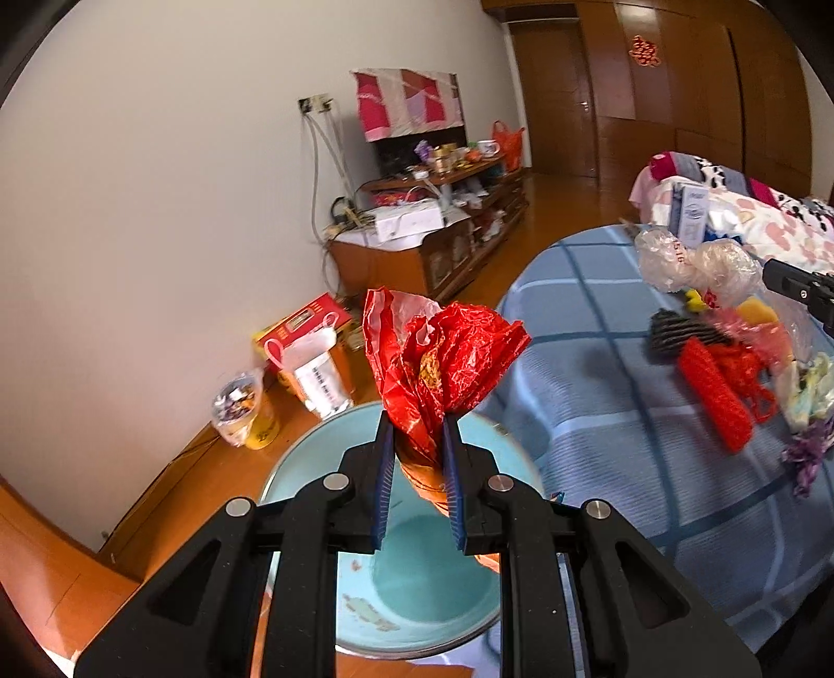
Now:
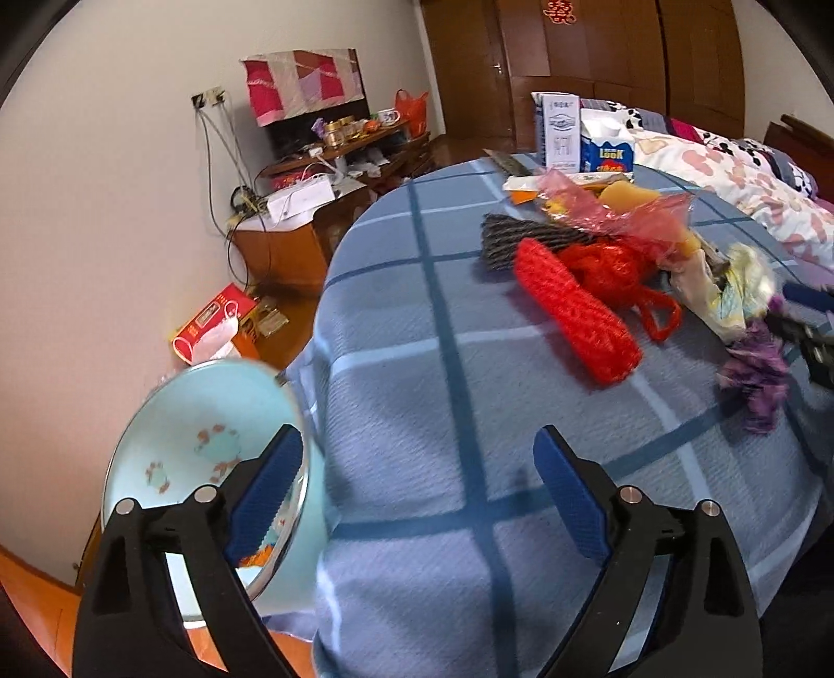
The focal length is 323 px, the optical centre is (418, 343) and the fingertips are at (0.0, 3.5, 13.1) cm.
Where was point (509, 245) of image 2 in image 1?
[674, 338]
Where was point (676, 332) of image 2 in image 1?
[770, 418]
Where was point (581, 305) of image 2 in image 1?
[727, 396]
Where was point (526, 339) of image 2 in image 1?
[687, 415]
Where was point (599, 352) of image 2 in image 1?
[735, 431]
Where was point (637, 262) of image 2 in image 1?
[757, 366]
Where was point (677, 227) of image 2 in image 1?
[787, 347]
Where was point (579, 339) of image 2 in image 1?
[723, 420]
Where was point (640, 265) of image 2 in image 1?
[758, 368]
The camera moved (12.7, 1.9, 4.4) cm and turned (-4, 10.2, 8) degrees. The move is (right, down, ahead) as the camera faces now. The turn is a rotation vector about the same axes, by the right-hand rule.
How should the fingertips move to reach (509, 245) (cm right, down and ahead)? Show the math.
Match in image 1: (674, 338)
Lens distortion: too large to triangulate
Depth ≈ 23.0 cm
Right of the camera ≈ 6.9 cm
Down from the camera ≈ -7.4 cm
From the fingertips = (right, down, depth) - fingertips = (6.9, -7.4, 23.0) - (0.0, 3.5, 13.1) = (6.9, -10.9, 9.9) cm
Between the fingers? no
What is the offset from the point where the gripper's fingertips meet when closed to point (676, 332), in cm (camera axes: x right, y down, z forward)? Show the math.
Match in image 1: (770, 418)
Lens distortion: too large to triangulate
Depth ≈ 17.0 cm
Right of the camera ≈ 17.9 cm
Down from the camera ≈ -0.8 cm
From the fingertips = (right, down, depth) - fingertips = (17.9, -0.8, 17.0) - (0.0, 3.5, 13.1) = (17.9, -4.3, 3.9) cm
Between the fingers? no
